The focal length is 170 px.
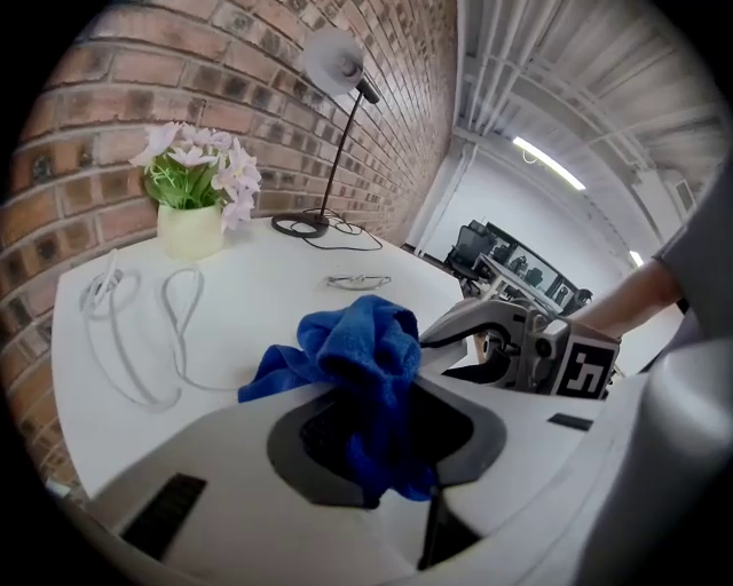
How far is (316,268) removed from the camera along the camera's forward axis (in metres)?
0.309

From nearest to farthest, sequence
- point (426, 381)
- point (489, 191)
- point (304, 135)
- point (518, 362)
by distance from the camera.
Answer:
point (426, 381) < point (518, 362) < point (304, 135) < point (489, 191)

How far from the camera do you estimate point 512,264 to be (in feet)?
10.667

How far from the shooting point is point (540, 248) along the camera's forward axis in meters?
2.853

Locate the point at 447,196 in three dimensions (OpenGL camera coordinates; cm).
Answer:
(127.8, 173.3, -301.5)

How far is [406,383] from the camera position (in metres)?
0.088

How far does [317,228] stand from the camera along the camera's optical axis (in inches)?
18.31

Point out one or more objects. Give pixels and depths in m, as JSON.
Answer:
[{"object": "cloth", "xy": [354, 343], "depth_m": 0.083}]

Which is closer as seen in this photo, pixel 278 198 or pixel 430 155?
pixel 278 198

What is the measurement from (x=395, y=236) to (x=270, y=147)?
2185mm

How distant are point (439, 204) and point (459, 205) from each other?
1.361ft

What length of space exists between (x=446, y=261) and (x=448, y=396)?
2.812 metres

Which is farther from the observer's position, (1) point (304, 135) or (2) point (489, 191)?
(2) point (489, 191)

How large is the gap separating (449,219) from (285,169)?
3432 millimetres

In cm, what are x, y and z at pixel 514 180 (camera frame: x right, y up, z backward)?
(258.5, 204.3, -252.7)

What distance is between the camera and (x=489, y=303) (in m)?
0.150

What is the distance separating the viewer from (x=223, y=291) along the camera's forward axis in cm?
17.7

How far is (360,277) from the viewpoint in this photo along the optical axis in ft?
1.080
